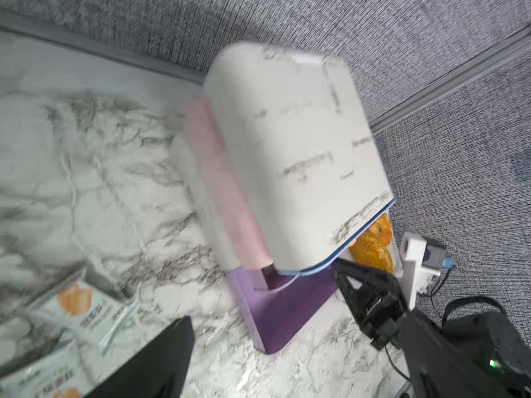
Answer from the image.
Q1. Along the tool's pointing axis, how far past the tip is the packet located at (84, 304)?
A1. 4.2 inches.

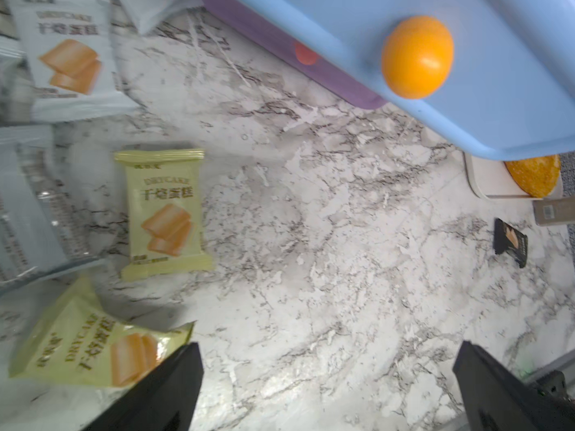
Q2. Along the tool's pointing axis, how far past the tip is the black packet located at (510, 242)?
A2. 10.4 inches.

